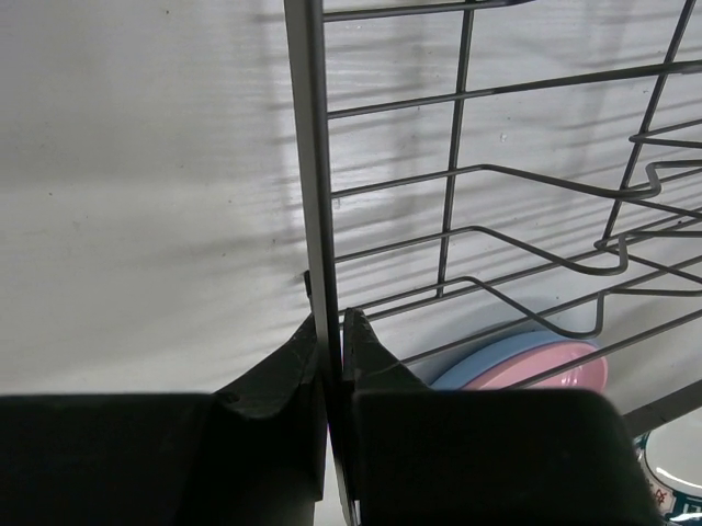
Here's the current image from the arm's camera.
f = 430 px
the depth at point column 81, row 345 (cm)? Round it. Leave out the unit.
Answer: 21
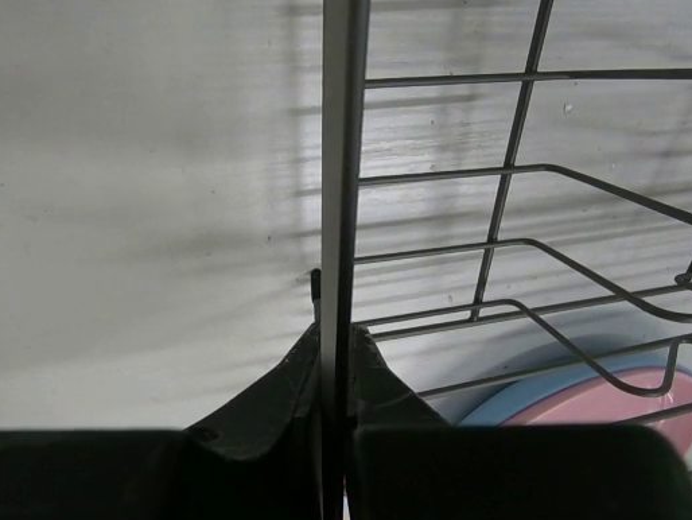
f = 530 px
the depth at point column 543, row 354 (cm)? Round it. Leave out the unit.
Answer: 26
